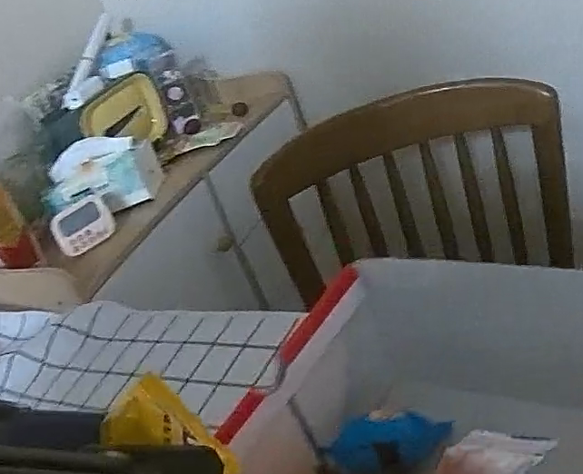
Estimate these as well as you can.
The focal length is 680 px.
Which of these two is further from the camera: the spot at pixel (400, 390), the spot at pixel (262, 31)?
Answer: the spot at pixel (262, 31)
At what distance from the camera does the spot at pixel (525, 113) appear? Use meters.
Answer: The spot at pixel (525, 113) sits about 0.905 m away.
Determine whether the spot at pixel (228, 34) or the spot at pixel (440, 168) is closer to the camera.
Answer: The closer one is the spot at pixel (440, 168).
Can you measure the spot at pixel (483, 260) to the spot at pixel (440, 168)? Use meters.
Answer: About 0.163 m, straight-line.
Checking: how far is the spot at pixel (155, 142) from my camera right now? Use meters.
Answer: Roughly 1.153 m from the viewpoint.
